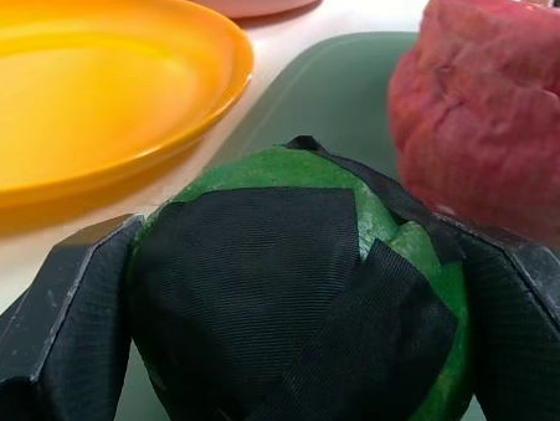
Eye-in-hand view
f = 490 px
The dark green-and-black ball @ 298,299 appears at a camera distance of 7cm.
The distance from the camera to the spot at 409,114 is 14cm.
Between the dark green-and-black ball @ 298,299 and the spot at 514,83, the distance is 8cm.
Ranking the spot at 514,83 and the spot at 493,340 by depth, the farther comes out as the spot at 514,83.
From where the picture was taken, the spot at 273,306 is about 7cm away.
